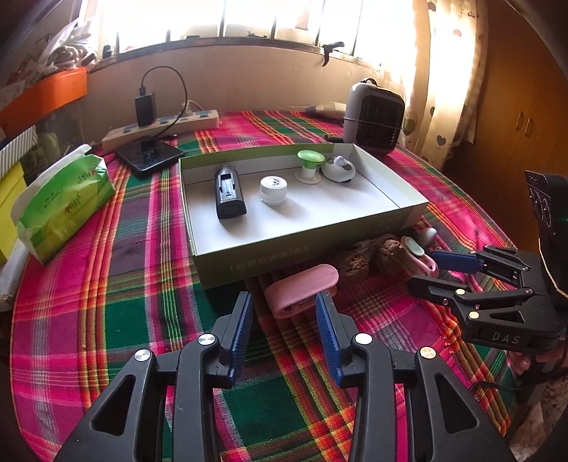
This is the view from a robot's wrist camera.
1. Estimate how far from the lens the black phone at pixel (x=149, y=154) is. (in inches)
10.5 inches
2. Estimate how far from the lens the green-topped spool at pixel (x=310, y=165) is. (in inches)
9.6 inches
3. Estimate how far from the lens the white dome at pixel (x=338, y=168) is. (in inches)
10.3 inches
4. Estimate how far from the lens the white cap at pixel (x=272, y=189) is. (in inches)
8.1 inches
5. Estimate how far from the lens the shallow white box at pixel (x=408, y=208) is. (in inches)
7.4 inches
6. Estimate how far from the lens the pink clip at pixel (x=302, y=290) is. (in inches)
5.1 inches
